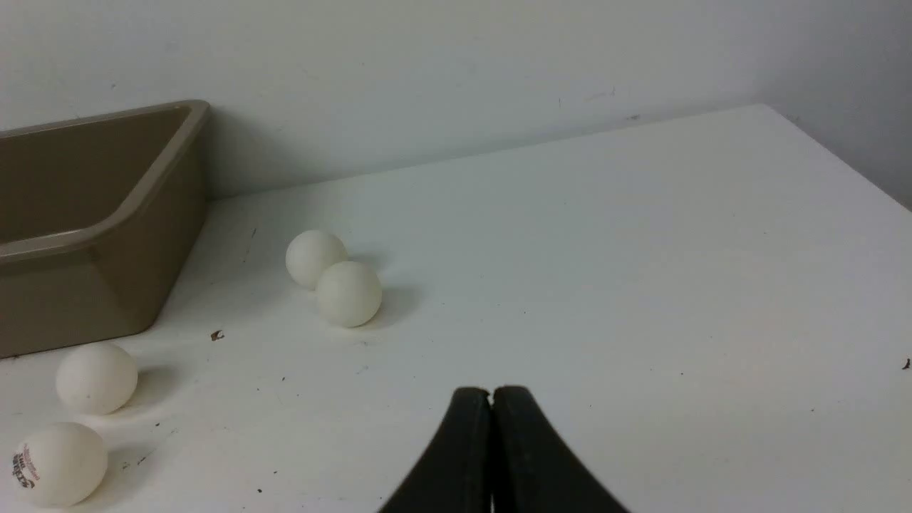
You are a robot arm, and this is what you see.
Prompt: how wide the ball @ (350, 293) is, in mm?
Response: approximately 39 mm

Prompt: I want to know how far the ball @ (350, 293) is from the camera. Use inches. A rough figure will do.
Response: approximately 15 in

